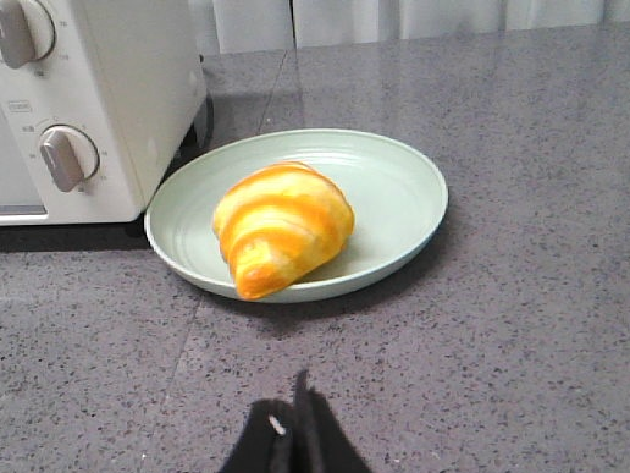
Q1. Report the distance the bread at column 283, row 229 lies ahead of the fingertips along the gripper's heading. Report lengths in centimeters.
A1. 20.5 centimeters.

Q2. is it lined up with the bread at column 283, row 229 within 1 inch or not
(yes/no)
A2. Yes.

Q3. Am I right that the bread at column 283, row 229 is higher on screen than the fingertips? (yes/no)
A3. Yes.

